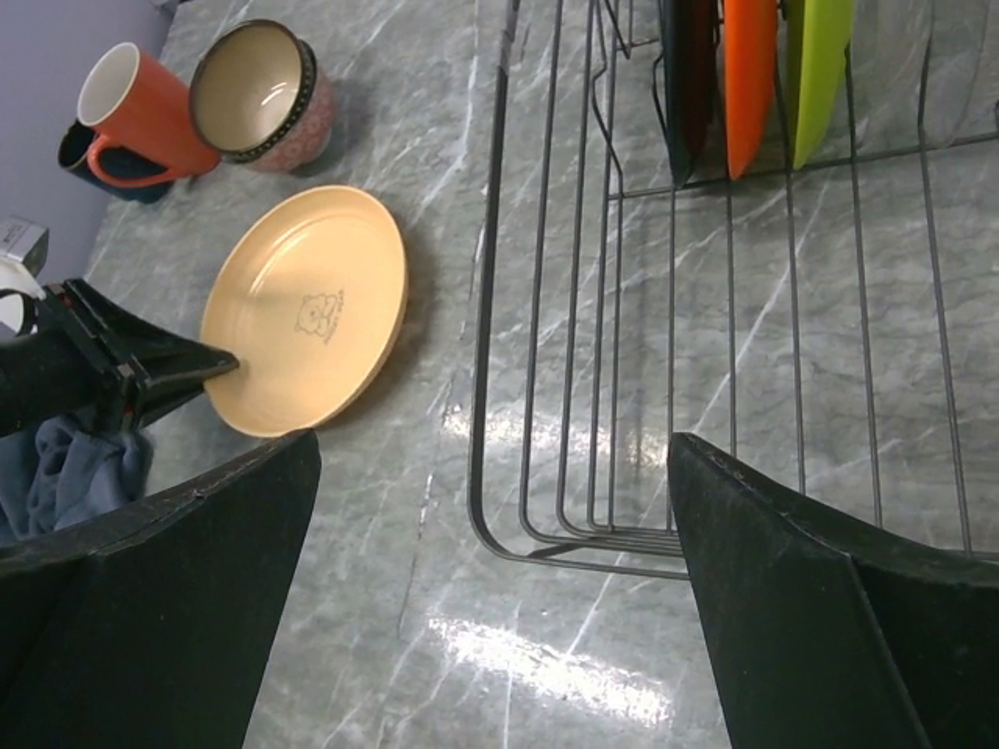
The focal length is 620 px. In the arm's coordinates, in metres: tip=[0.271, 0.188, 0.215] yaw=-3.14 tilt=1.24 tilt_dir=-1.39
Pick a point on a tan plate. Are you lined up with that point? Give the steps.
Tan plate: at (306, 303)
Going straight down, the gripper lands at: (686, 516)
Error right in the image: about -0.278 m
Error up in the image: about 0.172 m
Image right, in the arm's axes = (cos(yaw), sin(yaw)) = (cos(-3.14), sin(-3.14)) = (-1.000, -0.002)
Image up, in the arm's axes = (-sin(yaw), cos(yaw)) = (0.002, -1.000)
Move = error right * image right + error up * image up = -0.278 * (-1.000, -0.002) + 0.172 * (0.002, -1.000) = (0.278, -0.171) m
Goal = tip + move = (0.271, 0.188) + (0.278, -0.171) = (0.549, 0.017) m
Distance to move = sqrt(0.278^2 + (-0.171)^2) = 0.326 m
Lined up (within 0.02 m)? 0.326 >= 0.02, so no
